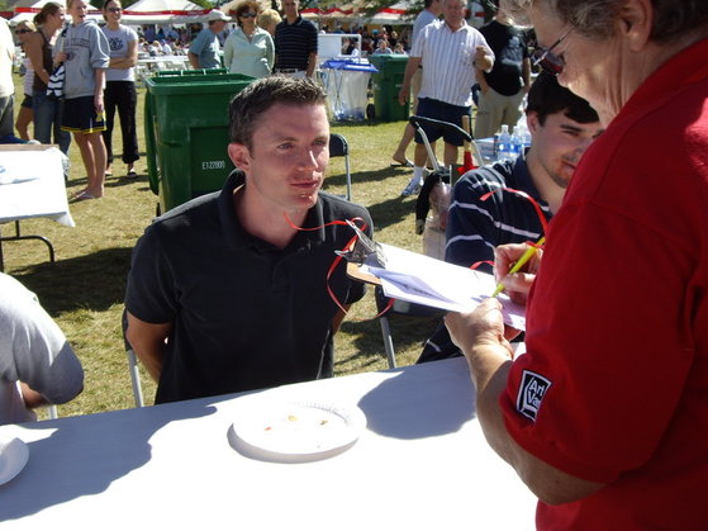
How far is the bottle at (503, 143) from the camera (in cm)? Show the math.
Opposite edges: (502, 125), (503, 160)
Physical span ≈ 19.3 cm
Span in the image = √((503 − 502)² + (160 − 125)²) = 35 px
Focal length ≈ 890 px
Distance = focal length × physical span ÷ span in the image = 890 × 19.3 ÷ 35 = 490.8 cm
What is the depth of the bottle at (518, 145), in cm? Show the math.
Opposite edges: (517, 127), (517, 157)
Physical span ≈ 15.8 cm
Span in the image = 157 − 127 = 30 px
Distance = focal length × physical span ÷ span in the image = 890 × 15.8 ÷ 30 = 468.7 cm
